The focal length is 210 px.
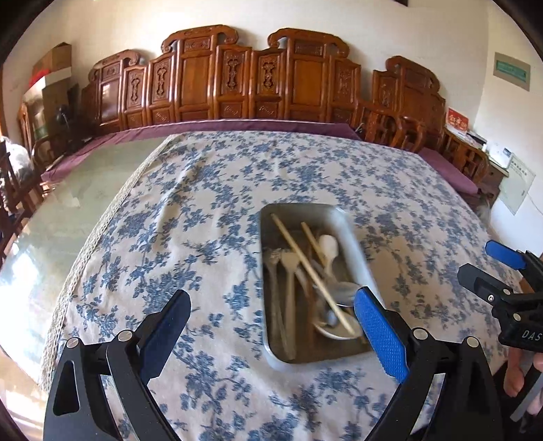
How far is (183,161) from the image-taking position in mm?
504

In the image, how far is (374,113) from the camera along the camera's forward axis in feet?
3.099

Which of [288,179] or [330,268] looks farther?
[288,179]

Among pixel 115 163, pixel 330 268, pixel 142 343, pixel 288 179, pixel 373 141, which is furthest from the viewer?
pixel 373 141

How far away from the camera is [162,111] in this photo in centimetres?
115.8

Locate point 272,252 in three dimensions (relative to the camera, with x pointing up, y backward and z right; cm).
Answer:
(-4.1, -27.5, 0.1)

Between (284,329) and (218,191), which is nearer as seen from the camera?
(284,329)

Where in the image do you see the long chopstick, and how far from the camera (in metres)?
(309, 268), 0.242 metres

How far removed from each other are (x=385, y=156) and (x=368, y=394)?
0.696 m

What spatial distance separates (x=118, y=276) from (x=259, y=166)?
14.56 inches

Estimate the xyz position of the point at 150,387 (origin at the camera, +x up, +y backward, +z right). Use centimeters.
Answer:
(-17.3, -14.4, -12.9)

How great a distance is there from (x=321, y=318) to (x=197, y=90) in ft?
4.612

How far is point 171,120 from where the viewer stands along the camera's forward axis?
1.197m

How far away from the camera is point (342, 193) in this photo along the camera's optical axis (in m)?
0.427

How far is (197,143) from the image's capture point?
576mm

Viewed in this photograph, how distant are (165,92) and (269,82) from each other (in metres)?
0.685

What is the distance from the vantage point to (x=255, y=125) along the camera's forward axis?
3.613 ft

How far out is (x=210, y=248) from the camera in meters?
0.298
